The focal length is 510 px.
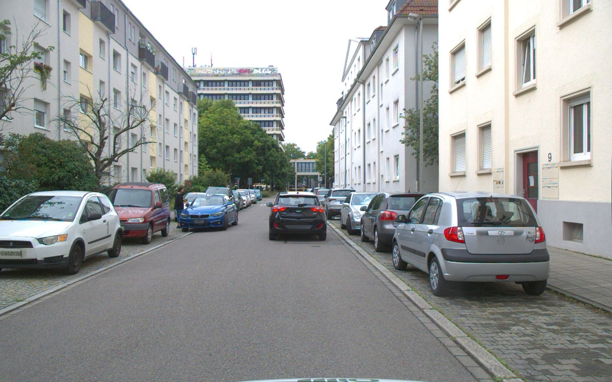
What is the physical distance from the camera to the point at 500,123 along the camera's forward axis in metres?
15.4

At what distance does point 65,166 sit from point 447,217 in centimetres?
2086

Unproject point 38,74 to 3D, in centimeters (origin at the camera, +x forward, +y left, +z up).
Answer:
(2668, 1413, 563)

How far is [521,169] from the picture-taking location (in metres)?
14.6

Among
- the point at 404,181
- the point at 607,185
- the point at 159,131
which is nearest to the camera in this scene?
the point at 607,185

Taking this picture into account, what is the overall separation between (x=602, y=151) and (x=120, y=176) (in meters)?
36.1

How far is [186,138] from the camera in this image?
64964mm

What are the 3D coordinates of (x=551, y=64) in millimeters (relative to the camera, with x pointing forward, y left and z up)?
(12336, -5764, 2825)

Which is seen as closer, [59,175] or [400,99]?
[59,175]

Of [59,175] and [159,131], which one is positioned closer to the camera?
[59,175]

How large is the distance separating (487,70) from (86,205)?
12.3 meters

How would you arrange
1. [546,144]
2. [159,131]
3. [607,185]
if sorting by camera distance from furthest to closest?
[159,131] → [546,144] → [607,185]

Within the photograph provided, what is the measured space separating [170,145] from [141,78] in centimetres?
1187

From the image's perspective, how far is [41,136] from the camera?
24.1 m

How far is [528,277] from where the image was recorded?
23.3 feet

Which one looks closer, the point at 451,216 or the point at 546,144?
the point at 451,216

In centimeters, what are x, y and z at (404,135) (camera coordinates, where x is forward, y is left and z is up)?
(2825, -511, 274)

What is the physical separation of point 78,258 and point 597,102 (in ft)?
35.3

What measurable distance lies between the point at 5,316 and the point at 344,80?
52.5 metres

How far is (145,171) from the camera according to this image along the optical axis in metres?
46.8

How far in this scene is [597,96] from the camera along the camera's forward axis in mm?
10475

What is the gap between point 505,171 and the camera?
49.2 ft

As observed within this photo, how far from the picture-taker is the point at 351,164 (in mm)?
51789
